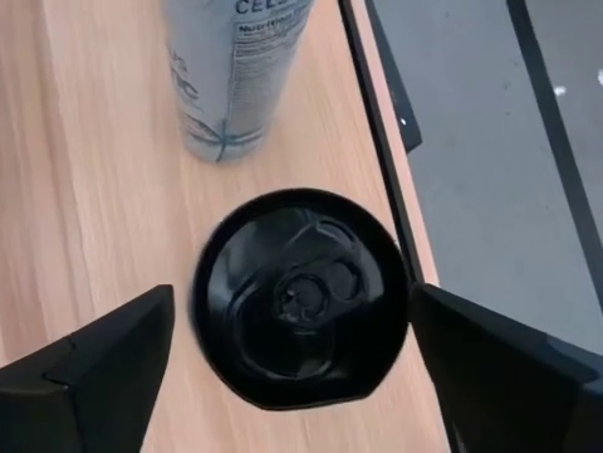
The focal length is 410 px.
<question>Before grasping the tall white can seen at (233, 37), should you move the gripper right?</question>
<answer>No.</answer>
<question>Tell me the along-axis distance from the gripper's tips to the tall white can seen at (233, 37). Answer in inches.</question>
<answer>1.9 in.</answer>
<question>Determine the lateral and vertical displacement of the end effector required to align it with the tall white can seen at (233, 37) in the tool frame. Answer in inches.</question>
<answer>Left: 0.8 in, up: 2.7 in.</answer>
